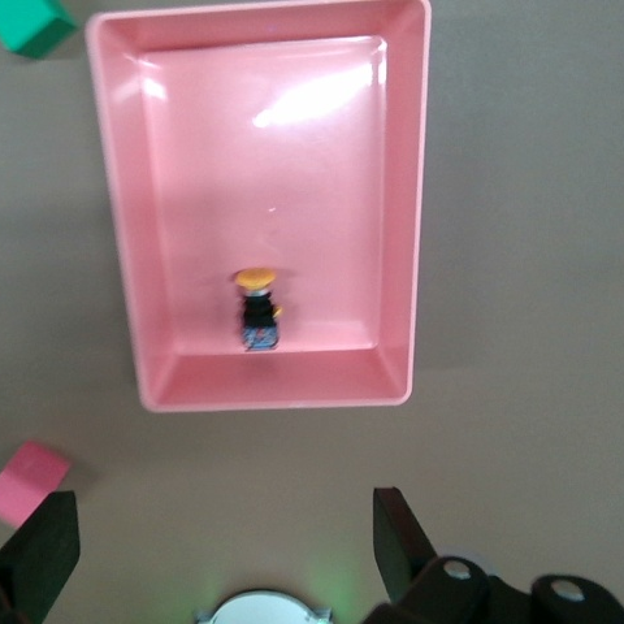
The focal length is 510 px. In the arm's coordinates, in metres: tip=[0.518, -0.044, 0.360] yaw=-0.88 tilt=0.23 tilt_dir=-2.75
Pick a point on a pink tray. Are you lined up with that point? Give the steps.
Pink tray: at (263, 124)
Spot straight below the gripper: (269, 253)
Error right in the image ≈ -0.005 m
Error up in the image ≈ 0.122 m
Image right, in the arm's axes = (cos(yaw), sin(yaw)) = (cos(-0.88), sin(-0.88)) = (0.637, -0.771)
Image up, in the arm's axes = (-sin(yaw), cos(yaw)) = (0.771, 0.637)
Move = error right × image right + error up × image up = -0.005 × (0.637, -0.771) + 0.122 × (0.771, 0.637) = (0.091, 0.082) m
Goal = tip + move = (0.518, -0.044) + (0.091, 0.082) = (0.609, 0.038) m
Distance to move = √(0.091² + 0.082²) = 0.122 m
Lined up (within 0.02 m)? 0.122 ≥ 0.02, so no
